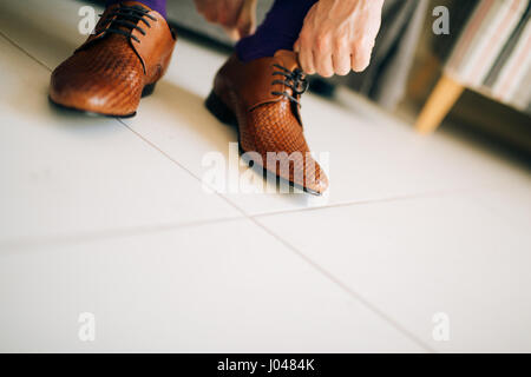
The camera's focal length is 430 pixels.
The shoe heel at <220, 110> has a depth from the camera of 66.7cm.
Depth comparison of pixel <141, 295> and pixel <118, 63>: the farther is pixel <118, 63>.
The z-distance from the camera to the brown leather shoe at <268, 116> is 57.2cm.
